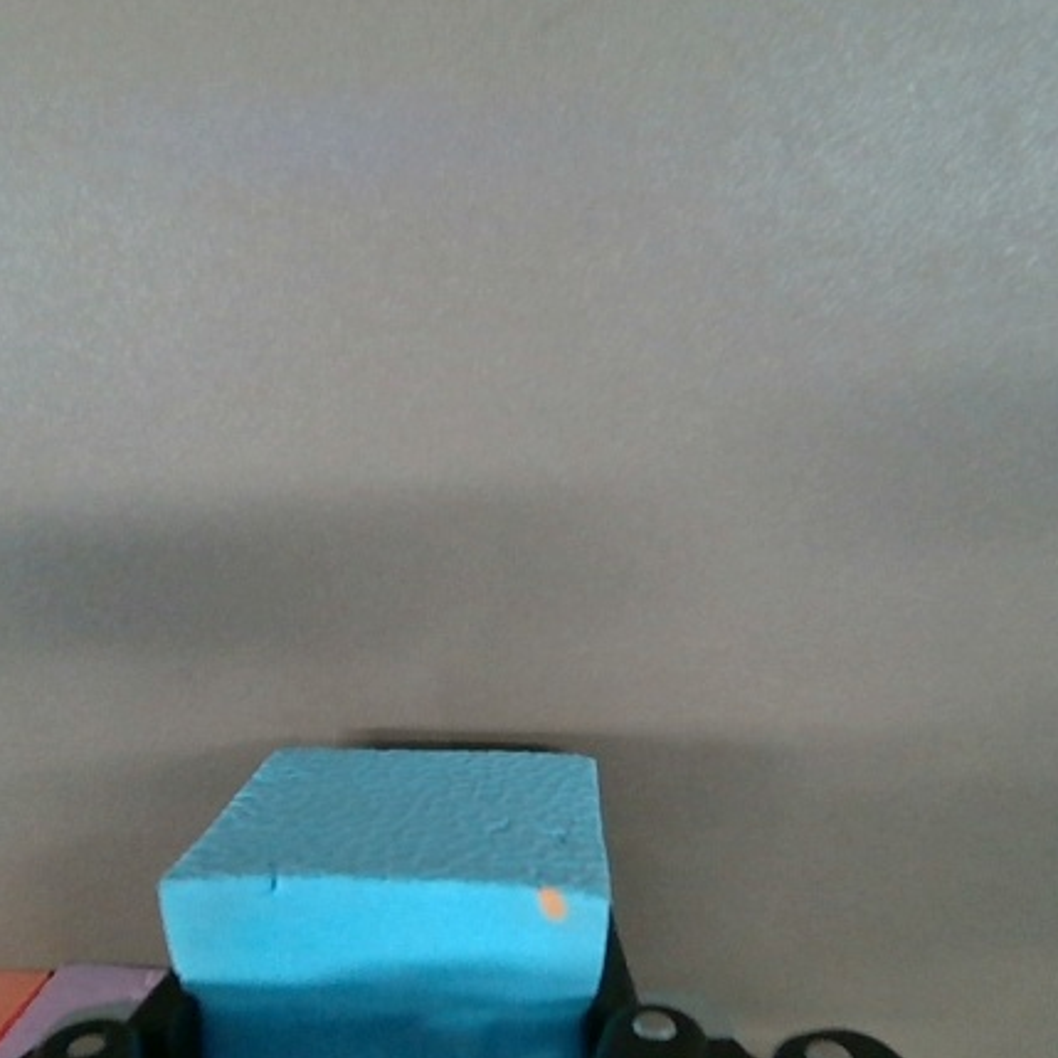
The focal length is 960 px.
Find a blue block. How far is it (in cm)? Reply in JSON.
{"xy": [388, 916], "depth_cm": 11.4}
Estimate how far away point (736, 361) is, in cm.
16.6
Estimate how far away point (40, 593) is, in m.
0.19
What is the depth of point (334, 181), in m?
0.17
